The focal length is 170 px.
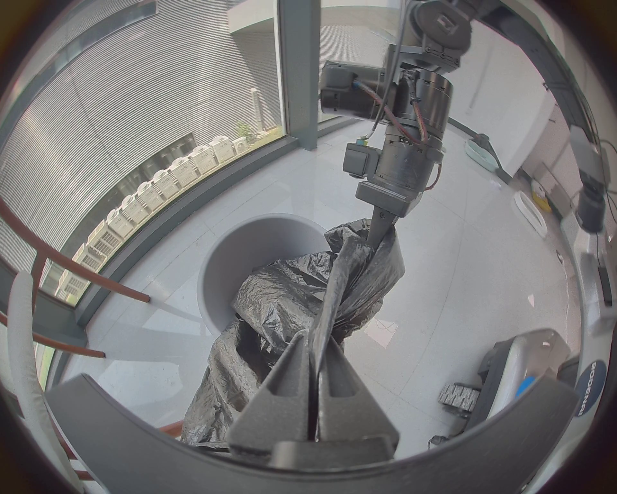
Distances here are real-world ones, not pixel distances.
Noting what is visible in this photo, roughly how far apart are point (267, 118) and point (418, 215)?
83.9 centimetres

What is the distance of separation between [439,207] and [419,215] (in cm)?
16.6

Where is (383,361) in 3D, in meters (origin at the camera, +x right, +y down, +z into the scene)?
(0.196, 0.295, 0.357)

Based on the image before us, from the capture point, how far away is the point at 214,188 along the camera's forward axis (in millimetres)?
629

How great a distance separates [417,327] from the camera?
399 millimetres

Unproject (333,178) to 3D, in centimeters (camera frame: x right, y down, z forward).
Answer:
(11.5, -31.4, 71.9)

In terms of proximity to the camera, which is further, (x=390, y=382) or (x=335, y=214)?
(x=335, y=214)

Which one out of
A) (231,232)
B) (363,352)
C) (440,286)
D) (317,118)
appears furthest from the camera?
(317,118)

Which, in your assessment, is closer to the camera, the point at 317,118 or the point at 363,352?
the point at 363,352

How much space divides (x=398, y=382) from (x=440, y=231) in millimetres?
579

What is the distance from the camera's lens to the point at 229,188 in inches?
26.89

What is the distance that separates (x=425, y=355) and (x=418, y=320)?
10.5 centimetres

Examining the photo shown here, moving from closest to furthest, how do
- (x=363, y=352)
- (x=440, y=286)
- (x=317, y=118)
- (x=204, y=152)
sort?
(x=363, y=352) → (x=440, y=286) → (x=204, y=152) → (x=317, y=118)

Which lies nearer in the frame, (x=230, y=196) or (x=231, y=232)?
(x=231, y=232)

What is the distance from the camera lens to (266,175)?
2.389 feet

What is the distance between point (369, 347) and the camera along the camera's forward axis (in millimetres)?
379

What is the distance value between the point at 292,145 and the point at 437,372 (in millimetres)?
1123

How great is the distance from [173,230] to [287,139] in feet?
2.380

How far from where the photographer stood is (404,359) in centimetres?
35.6

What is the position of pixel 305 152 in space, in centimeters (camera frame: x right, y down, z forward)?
(-1.3, -52.0, 84.0)

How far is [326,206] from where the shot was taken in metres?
0.627

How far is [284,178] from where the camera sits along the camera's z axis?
715 millimetres

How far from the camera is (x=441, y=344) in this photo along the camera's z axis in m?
0.364
